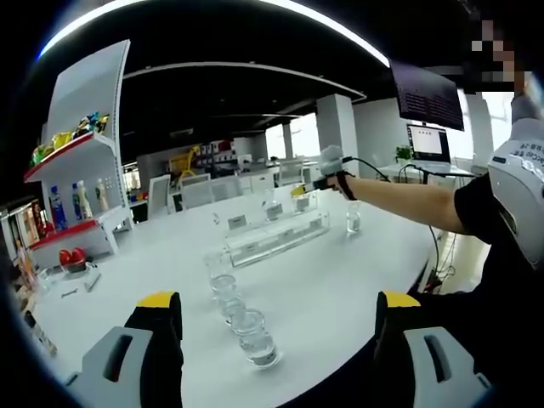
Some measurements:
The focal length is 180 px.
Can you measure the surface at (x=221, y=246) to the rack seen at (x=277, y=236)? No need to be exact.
I'd say 20 cm.
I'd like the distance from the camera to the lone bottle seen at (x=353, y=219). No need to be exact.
It's about 53 cm away.
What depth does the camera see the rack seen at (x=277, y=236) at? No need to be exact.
Depth: 49 cm.
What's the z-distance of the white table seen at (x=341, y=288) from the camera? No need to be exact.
32 cm, roughly.
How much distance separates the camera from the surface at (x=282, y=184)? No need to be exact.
Somewhere near 304 cm.
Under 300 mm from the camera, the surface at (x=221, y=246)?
Nope
